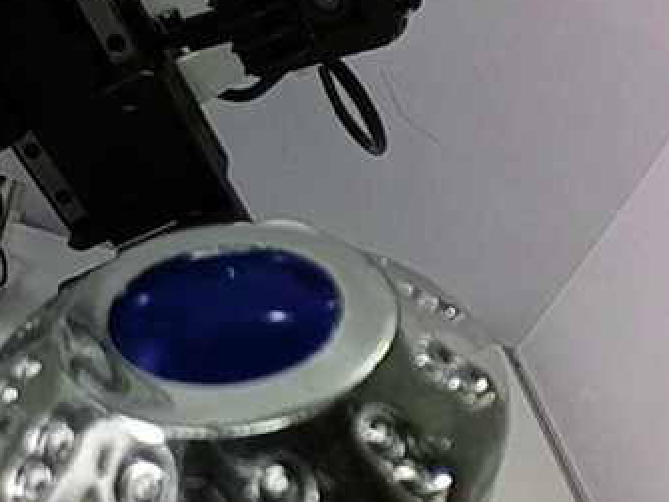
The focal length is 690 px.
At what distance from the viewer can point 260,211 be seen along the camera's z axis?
2.679ft

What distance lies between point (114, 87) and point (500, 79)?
0.661 metres

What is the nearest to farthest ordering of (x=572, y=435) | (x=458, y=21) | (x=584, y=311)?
(x=458, y=21) → (x=572, y=435) → (x=584, y=311)

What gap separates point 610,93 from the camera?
82.8 centimetres

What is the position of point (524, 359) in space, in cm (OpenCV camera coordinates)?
(29.8, 17.0, 104.8)

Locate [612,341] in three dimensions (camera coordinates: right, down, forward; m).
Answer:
(0.383, 0.127, 0.896)

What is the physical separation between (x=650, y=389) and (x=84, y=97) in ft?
2.675

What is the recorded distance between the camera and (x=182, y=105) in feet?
0.659

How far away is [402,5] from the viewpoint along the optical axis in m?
0.166

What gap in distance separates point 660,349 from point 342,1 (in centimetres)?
79.8

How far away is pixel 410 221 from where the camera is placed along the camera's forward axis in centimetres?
87.4

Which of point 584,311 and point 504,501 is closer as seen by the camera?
point 504,501

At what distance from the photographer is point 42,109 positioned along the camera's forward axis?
0.196 m

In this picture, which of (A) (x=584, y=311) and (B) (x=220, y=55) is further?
(A) (x=584, y=311)

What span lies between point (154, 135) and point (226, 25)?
4.4 centimetres

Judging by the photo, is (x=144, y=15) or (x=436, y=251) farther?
(x=436, y=251)

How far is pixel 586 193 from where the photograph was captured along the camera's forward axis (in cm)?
91.6

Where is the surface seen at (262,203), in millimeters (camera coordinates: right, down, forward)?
(-85, -57, 813)

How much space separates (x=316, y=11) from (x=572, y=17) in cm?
68.4

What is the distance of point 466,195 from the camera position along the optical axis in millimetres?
870

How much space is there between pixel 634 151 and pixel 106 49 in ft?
2.804

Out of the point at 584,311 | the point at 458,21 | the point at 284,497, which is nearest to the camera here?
the point at 284,497

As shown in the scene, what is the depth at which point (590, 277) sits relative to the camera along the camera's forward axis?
973 millimetres
